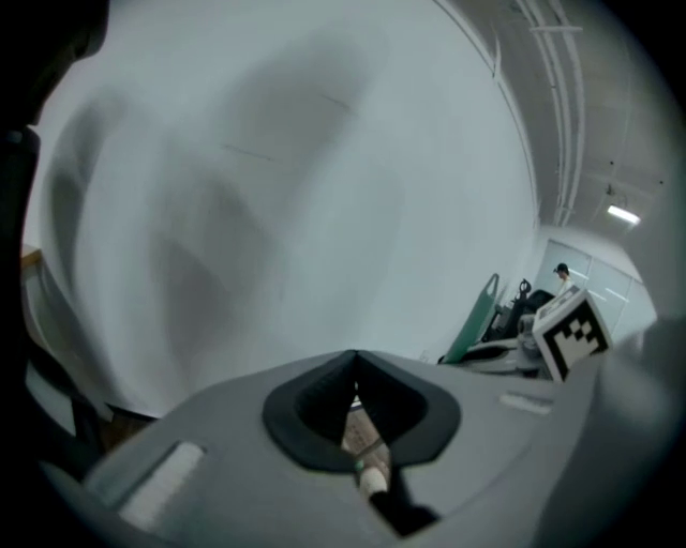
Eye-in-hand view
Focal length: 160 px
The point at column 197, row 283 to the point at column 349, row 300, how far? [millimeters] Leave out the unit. 378
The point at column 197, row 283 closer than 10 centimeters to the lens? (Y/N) N
